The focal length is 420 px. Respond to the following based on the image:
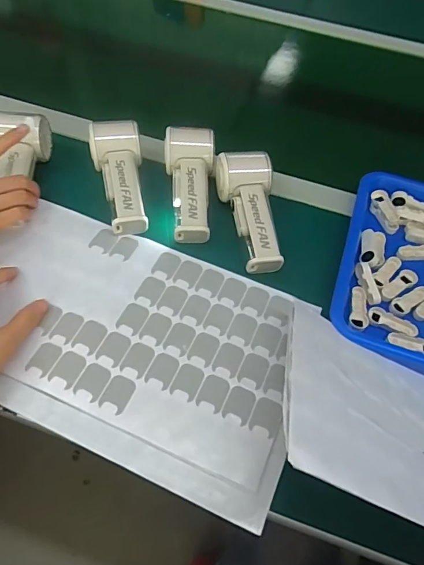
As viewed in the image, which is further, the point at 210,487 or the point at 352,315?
the point at 352,315

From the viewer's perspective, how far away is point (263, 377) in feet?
1.32

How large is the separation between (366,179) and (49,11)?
866 mm

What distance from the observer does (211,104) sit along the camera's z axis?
3.790 ft

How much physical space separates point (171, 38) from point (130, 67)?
0.13m

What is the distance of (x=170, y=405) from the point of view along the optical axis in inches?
15.11

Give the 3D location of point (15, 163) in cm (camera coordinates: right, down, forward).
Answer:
(-22.9, -13.9, 49.0)

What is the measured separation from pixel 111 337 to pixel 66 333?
0.145 ft

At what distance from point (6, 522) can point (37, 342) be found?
0.81 meters

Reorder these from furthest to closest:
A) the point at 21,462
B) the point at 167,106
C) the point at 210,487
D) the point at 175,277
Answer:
the point at 167,106
the point at 21,462
the point at 175,277
the point at 210,487

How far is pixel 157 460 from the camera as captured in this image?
0.37 m

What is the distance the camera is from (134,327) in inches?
16.68

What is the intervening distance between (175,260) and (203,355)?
116 mm

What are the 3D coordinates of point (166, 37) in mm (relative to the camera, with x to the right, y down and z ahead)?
(-113, -612, 1049)

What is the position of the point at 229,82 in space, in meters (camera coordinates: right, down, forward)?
(0.047, -0.528, 1.112)

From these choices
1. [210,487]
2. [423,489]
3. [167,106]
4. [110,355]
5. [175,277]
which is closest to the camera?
[423,489]

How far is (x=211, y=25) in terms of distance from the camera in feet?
3.36

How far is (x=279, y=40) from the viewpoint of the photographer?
0.99 m

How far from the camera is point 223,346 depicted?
419 mm

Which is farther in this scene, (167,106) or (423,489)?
(167,106)

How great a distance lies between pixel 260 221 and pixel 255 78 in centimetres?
76.6

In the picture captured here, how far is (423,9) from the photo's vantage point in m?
0.90

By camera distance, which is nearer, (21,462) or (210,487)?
(210,487)
